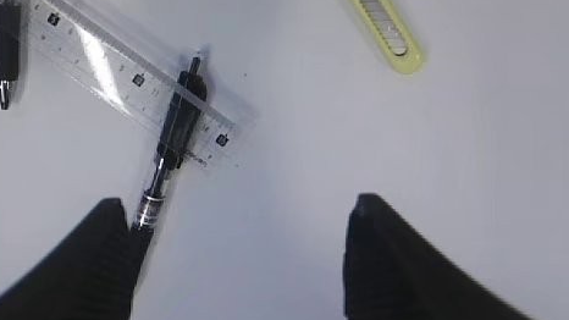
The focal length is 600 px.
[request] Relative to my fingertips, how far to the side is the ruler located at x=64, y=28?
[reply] 8 cm to the left
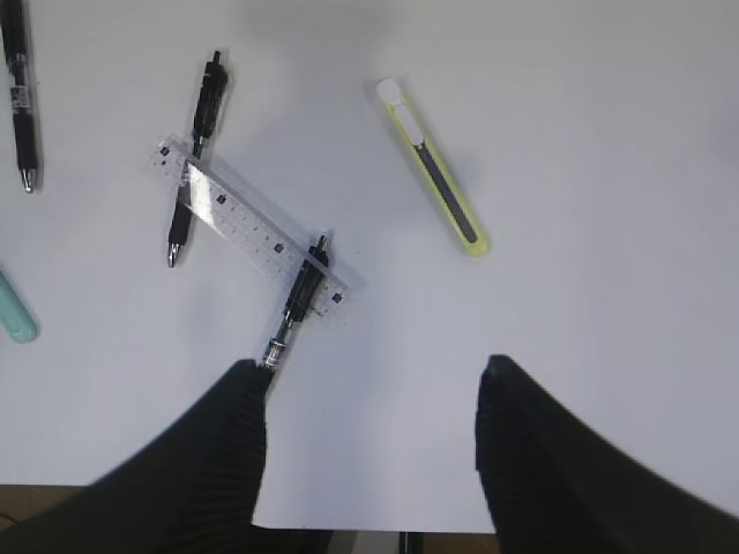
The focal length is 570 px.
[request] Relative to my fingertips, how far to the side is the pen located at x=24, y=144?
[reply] 23 cm to the left
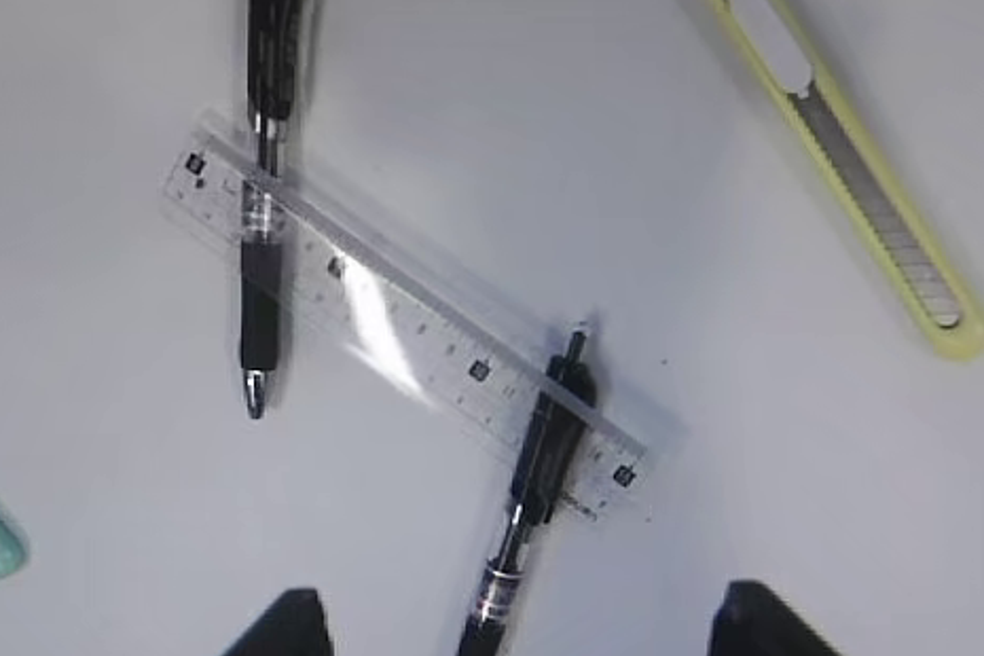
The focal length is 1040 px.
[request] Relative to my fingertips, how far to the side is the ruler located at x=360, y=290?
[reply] 4 cm to the left
